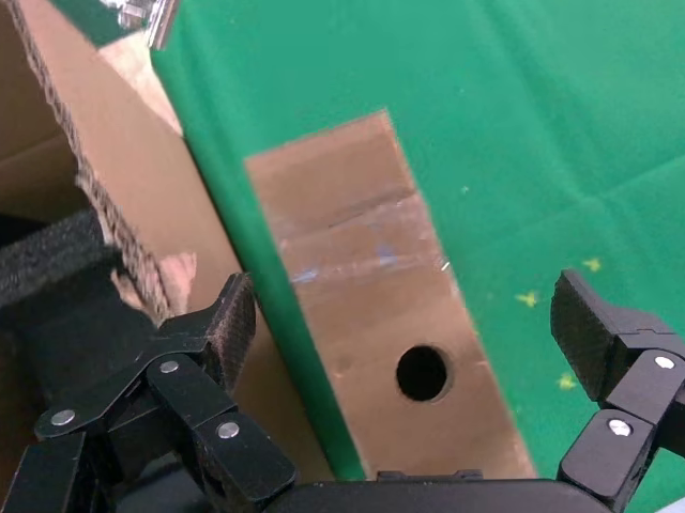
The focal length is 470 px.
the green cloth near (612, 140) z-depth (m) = 0.390
